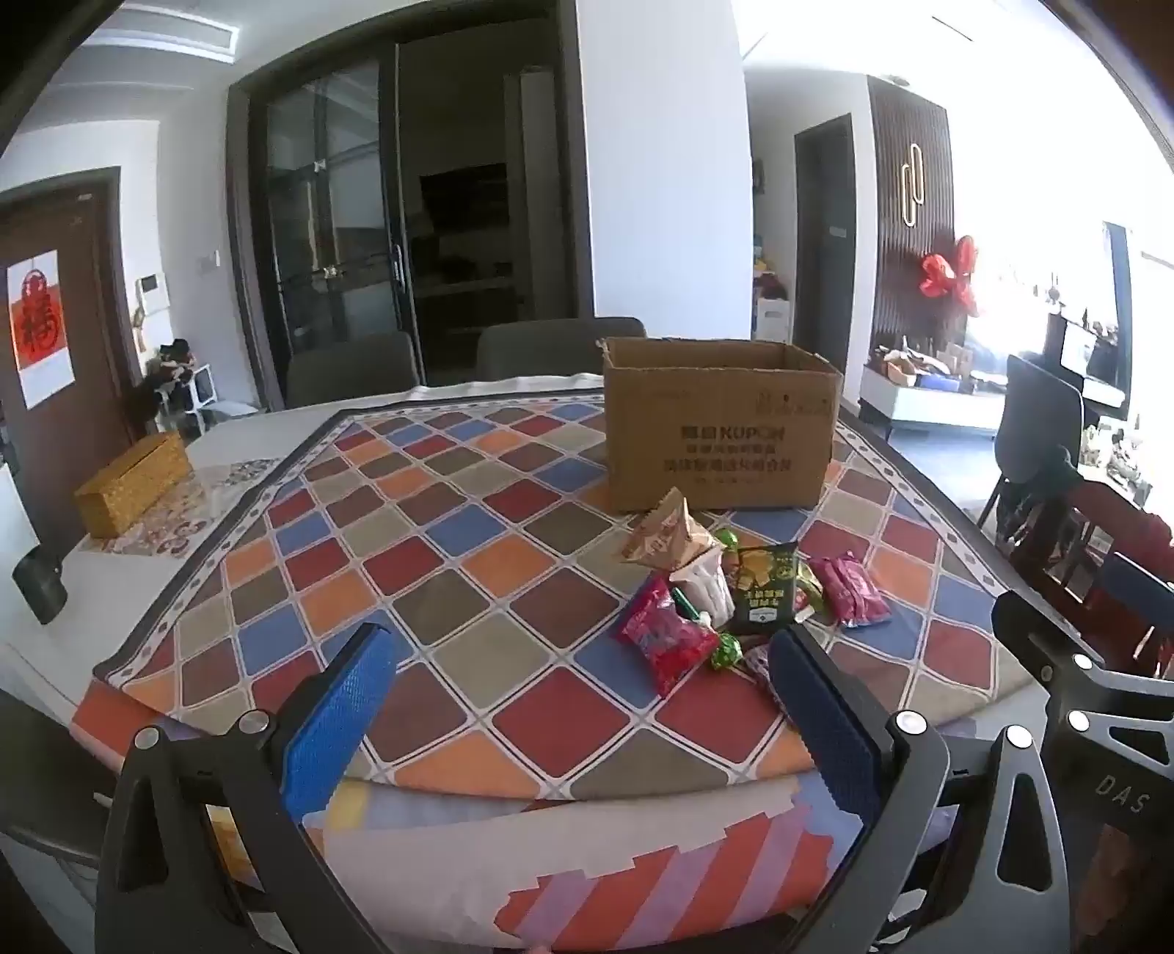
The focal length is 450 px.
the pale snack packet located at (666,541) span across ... 5.3cm
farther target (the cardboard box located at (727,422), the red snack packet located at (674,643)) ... the cardboard box
